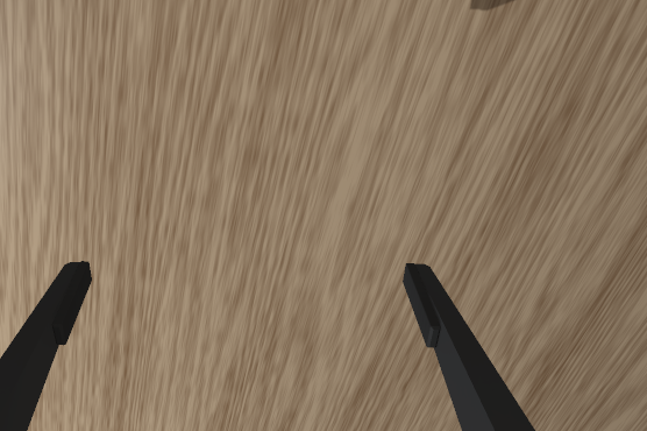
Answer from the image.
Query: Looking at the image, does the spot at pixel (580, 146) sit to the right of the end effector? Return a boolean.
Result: True
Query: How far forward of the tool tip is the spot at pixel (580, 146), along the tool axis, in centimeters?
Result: 8.8 cm.
